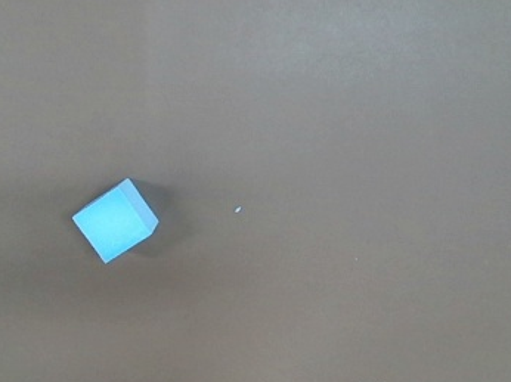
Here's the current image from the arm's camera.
* **estimated width of the blue block @ x=118, y=220:** 70 mm
